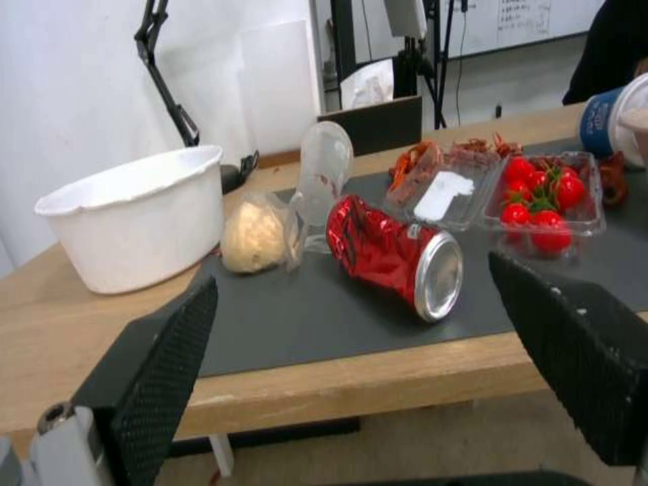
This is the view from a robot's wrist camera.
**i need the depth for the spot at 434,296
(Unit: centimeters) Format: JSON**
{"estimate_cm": 26.0}

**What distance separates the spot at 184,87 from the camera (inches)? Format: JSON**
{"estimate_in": 31.3}

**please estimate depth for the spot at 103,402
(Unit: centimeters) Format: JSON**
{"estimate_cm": 6.9}

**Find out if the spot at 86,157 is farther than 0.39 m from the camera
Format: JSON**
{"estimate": true}

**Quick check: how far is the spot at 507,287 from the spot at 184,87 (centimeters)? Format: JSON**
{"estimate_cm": 85.0}

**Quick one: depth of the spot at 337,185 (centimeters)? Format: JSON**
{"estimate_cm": 45.8}

